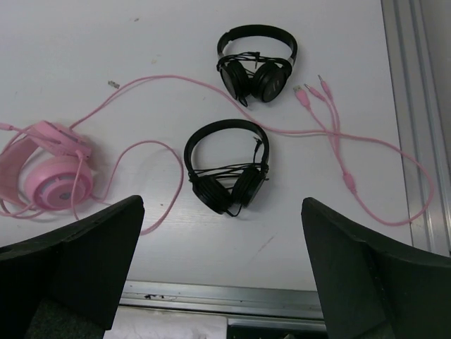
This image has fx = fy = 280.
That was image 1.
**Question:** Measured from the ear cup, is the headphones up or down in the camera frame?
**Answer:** up

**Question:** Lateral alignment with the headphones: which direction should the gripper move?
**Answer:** right

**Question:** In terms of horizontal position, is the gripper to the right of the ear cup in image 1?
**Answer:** no

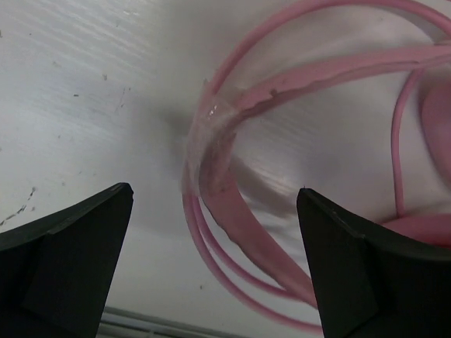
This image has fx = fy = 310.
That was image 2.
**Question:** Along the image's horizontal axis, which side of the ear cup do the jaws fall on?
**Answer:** left

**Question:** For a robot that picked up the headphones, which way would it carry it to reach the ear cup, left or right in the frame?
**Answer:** right

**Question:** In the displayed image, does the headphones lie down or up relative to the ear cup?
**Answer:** down

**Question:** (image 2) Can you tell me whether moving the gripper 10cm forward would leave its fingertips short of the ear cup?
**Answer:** no

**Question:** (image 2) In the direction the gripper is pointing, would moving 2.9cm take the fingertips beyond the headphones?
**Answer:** yes

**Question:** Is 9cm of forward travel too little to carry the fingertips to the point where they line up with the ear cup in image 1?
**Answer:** yes

